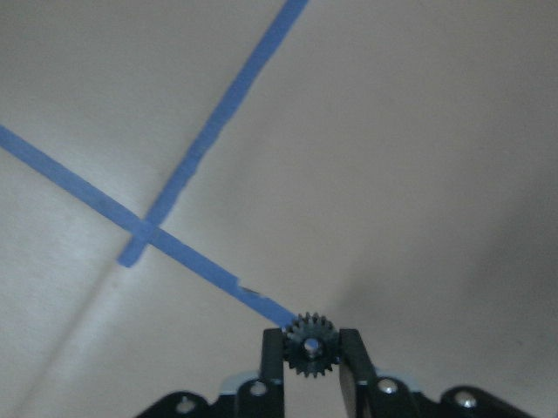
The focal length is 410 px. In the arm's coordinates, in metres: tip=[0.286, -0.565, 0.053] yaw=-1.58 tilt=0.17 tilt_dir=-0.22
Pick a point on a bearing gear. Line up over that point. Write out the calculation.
Bearing gear: at (310, 339)
Going straight down, the gripper lands at: (310, 354)
Offset right in the image ≈ -0.001 m
Offset up in the image ≈ 0.009 m
Image right, in the arm's axes = (cos(yaw), sin(yaw)) = (cos(-1.58), sin(-1.58)) = (-0.009, -1.000)
Image up, in the arm's axes = (-sin(yaw), cos(yaw)) = (1.000, -0.009)
Move = offset right * image right + offset up * image up = -0.001 * (-0.009, -1.000) + 0.009 * (1.000, -0.009) = (0.009, 0.001) m
New position = tip + move = (0.286, -0.565) + (0.009, 0.001) = (0.295, -0.564) m
Length of the move = sqrt(0.009^2 + 0.001^2) = 0.009 m
Lined up before the move (within 0.02 m)? 0.009 < 0.02, so yes
